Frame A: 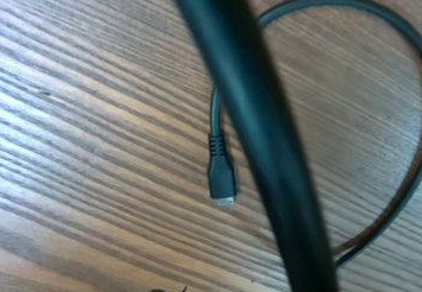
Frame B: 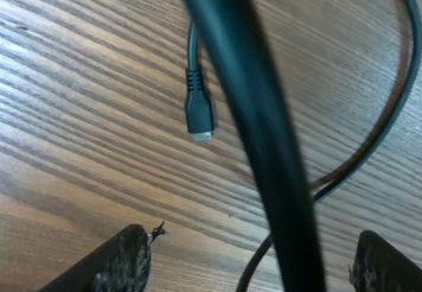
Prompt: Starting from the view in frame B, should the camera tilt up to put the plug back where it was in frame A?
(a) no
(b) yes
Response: b

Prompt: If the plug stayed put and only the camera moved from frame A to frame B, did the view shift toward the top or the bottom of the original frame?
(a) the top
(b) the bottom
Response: b

